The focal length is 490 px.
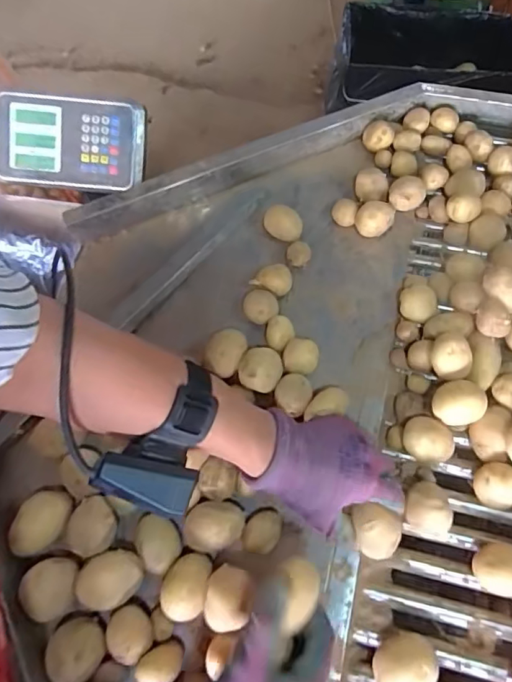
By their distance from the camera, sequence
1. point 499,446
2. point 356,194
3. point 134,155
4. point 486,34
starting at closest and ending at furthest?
point 499,446, point 356,194, point 134,155, point 486,34

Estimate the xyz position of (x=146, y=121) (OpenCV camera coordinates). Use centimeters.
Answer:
(-18.5, -38.5, 81.1)

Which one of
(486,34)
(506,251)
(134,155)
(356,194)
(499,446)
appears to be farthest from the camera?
(486,34)

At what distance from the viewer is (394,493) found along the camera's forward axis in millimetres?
483

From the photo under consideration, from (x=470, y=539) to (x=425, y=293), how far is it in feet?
0.857

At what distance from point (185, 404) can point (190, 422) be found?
1.4cm

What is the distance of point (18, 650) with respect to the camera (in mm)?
520

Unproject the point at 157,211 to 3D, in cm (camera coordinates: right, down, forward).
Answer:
(-13.4, -19.5, 69.4)

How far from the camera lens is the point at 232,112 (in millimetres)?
1882

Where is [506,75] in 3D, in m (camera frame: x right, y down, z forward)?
(0.511, -0.549, 0.835)

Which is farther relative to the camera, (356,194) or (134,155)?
(134,155)

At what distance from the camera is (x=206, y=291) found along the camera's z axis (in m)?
0.663

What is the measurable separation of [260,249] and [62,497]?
34.4 centimetres

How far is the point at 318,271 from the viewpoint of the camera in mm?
653

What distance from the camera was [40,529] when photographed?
0.566m

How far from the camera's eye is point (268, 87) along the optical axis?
1998mm

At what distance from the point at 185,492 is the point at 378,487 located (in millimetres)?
171

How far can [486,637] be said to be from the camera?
1.599ft

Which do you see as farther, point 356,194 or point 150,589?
point 356,194

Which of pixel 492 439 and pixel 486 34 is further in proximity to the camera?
pixel 486 34

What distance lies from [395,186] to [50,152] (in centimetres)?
58.0

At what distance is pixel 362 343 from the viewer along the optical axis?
1.968 feet

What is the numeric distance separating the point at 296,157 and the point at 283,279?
0.220 meters
